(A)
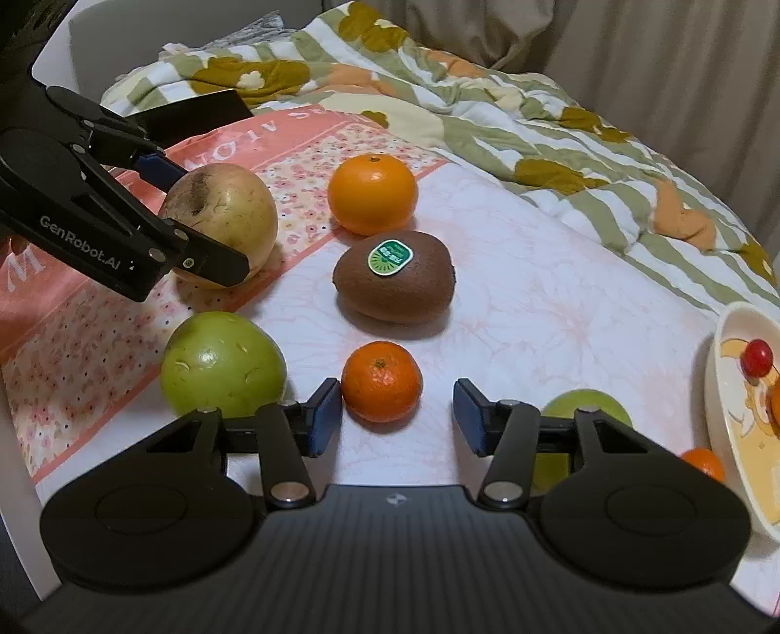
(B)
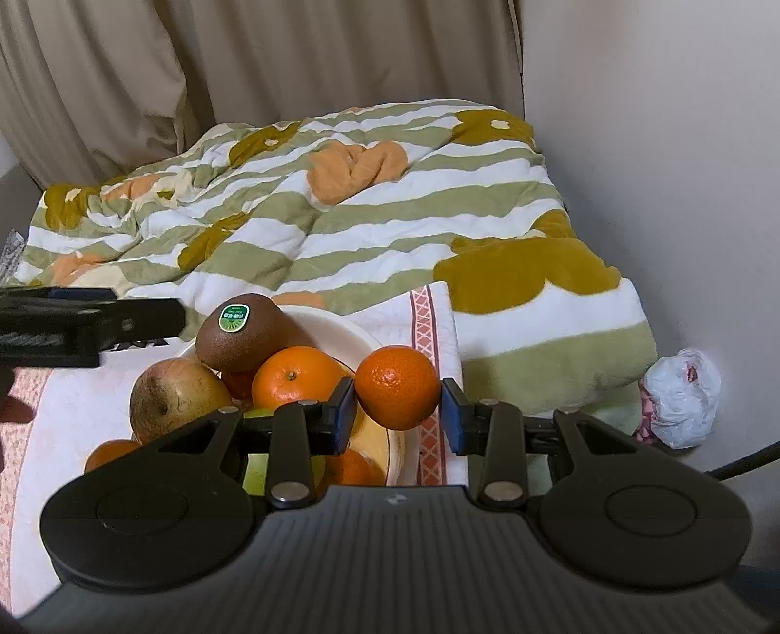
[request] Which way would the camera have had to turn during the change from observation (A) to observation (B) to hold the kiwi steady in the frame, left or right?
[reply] left
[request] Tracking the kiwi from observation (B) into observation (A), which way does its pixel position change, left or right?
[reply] right
